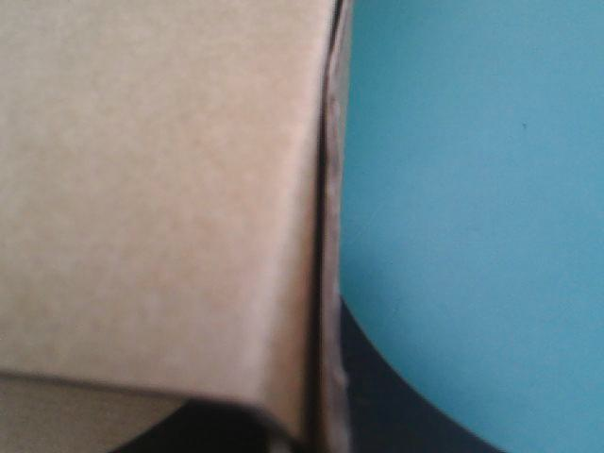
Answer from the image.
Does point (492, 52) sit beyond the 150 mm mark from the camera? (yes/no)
yes
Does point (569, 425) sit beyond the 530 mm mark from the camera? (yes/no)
no
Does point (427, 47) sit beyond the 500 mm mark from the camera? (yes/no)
no
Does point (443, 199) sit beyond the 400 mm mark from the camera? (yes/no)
no
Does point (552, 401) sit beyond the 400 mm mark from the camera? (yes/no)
no
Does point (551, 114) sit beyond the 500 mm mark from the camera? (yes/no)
no
